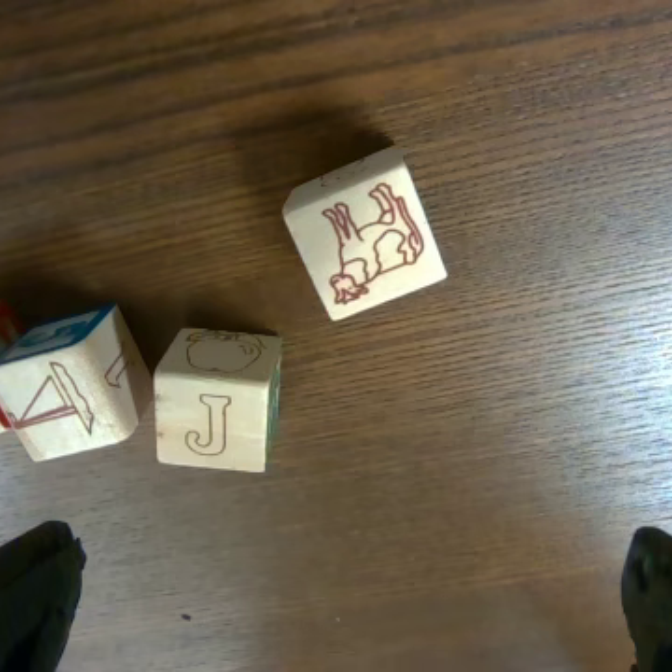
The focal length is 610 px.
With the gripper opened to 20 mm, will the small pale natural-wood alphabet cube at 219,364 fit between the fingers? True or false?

False.

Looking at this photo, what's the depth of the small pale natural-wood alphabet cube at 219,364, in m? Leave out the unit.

0.162

